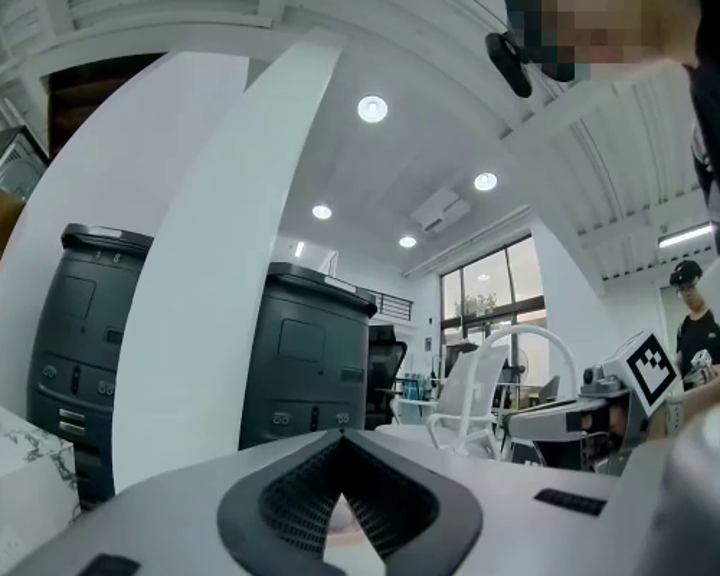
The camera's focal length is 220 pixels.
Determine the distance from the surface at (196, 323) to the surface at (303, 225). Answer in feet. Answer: 22
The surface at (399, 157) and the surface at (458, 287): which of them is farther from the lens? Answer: surface at (458, 287)
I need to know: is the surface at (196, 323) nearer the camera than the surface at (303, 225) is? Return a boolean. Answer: true
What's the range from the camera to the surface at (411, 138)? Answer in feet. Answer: 14
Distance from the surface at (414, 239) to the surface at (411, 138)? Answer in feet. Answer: 10
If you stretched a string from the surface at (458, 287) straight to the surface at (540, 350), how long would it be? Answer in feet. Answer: 11
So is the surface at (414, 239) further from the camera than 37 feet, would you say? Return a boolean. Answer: false
